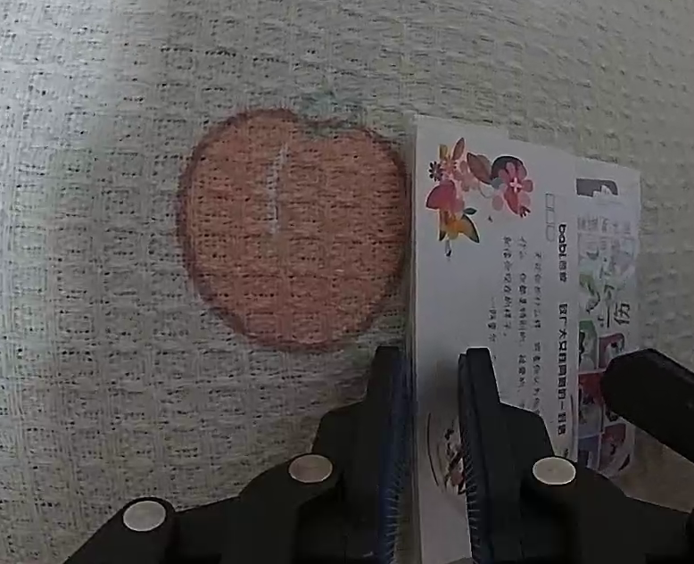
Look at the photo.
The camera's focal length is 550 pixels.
How much farther from the camera is pixel (155, 393) than pixel (688, 534)?
Answer:
About 42 millimeters
